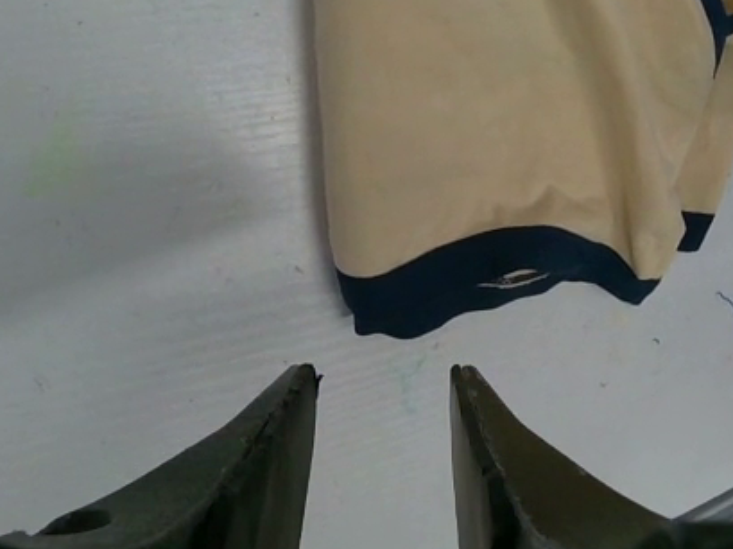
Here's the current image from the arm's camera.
How far into the scene is the surface at <241, 85>, counting from the camera? 17.7 cm
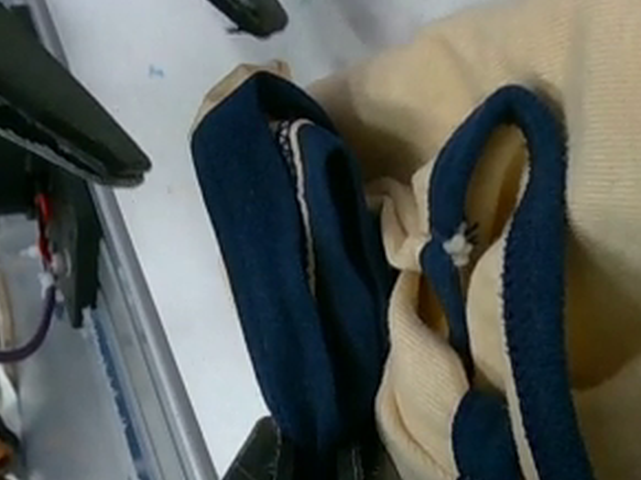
How far into the scene is the surface at <604, 221>, counting from the camera? 8.6 cm
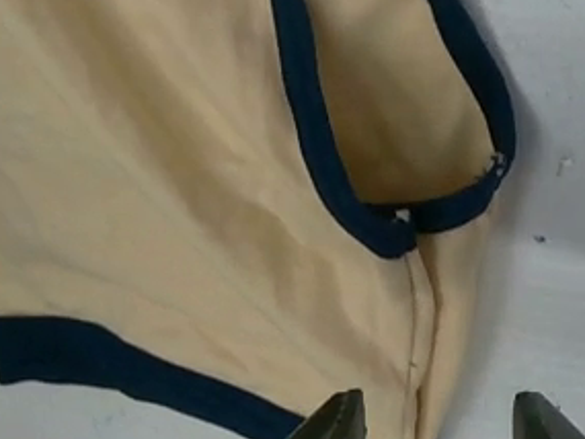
How far into the scene is the surface at <516, 33>, counting from the camera? 15.5 cm
